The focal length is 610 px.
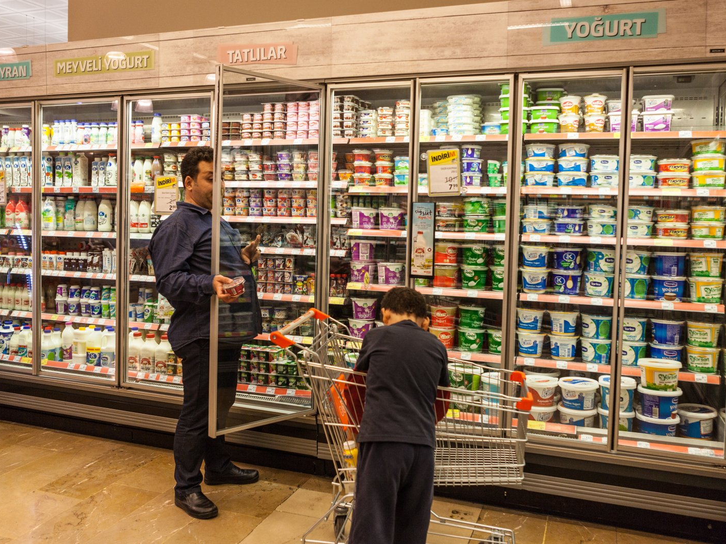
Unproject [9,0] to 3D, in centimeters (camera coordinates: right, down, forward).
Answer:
(-482, -371, 822)

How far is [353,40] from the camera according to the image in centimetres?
369

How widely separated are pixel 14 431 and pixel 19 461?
698 millimetres

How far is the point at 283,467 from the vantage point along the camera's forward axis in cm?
400

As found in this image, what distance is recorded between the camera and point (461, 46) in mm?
3485

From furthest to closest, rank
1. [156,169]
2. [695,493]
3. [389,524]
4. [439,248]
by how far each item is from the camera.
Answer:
[156,169] > [439,248] > [695,493] > [389,524]

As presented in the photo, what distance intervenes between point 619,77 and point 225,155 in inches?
89.6

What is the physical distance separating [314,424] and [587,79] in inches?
102

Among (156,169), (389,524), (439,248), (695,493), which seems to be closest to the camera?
(389,524)

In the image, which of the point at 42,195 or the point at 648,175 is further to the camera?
the point at 42,195

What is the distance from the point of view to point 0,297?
16.4 ft

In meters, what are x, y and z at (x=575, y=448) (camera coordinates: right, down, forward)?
(1.16, 0.97, 3.39)

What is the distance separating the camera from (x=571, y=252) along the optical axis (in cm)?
361

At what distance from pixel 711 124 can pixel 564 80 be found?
875mm

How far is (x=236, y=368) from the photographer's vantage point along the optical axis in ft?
11.5

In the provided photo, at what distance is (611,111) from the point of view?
3.56 metres

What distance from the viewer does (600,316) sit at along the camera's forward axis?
358cm

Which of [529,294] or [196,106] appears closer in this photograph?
[529,294]

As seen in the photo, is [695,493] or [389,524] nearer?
[389,524]

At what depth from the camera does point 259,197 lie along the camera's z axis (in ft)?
13.3

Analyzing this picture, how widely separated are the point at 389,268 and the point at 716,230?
182cm

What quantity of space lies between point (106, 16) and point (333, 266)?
2950 millimetres

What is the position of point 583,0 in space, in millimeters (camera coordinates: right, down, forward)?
(1173, -1450, 3295)
